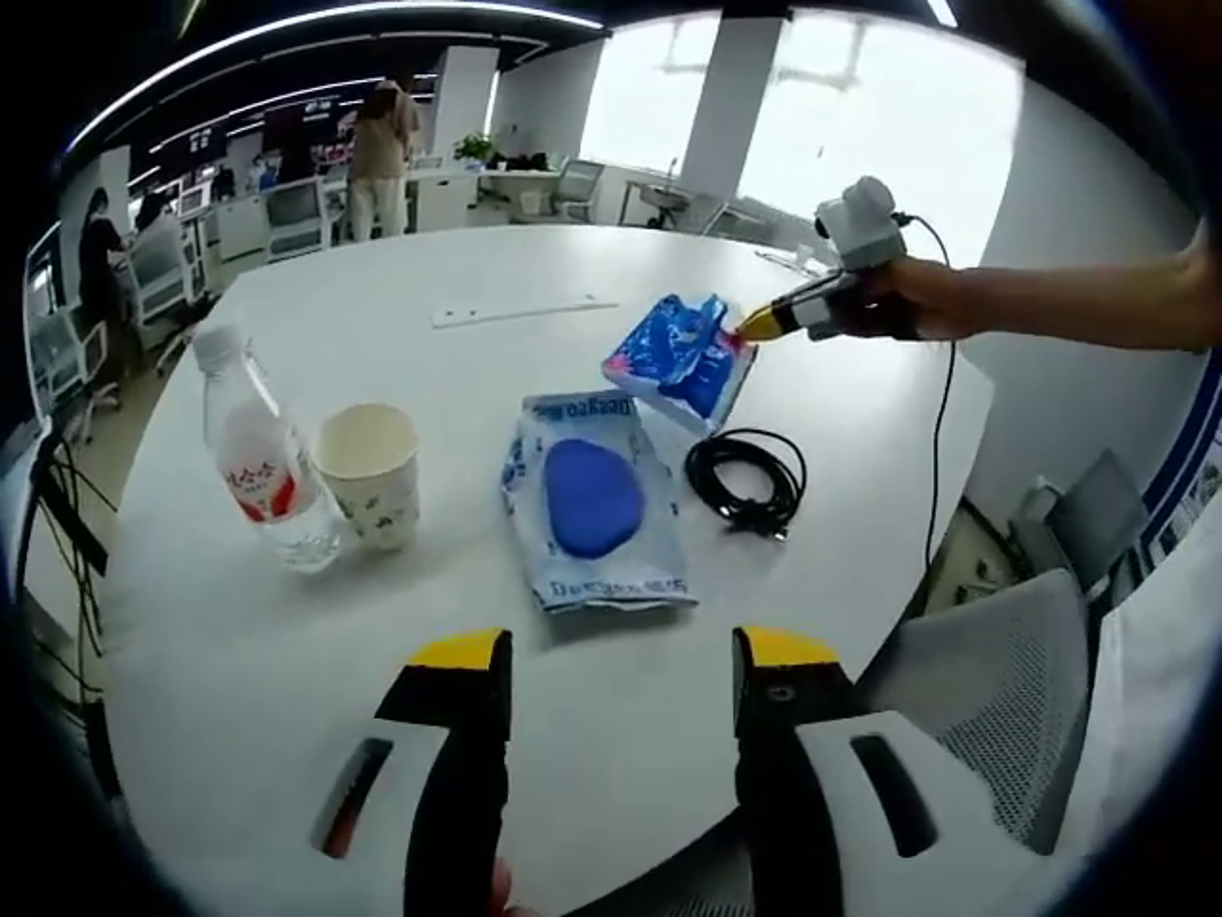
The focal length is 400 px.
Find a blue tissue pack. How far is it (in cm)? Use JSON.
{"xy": [680, 362], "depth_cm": 31.9}
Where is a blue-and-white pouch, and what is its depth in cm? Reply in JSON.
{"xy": [642, 574], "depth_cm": 26.3}
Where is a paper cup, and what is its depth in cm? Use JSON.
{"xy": [367, 440], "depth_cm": 22.4}
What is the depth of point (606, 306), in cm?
60.1
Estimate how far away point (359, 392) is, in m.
0.348
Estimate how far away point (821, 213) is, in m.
0.266
